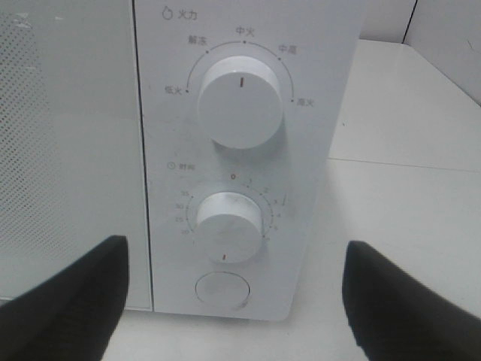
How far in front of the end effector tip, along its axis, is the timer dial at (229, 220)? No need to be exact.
0.07 m
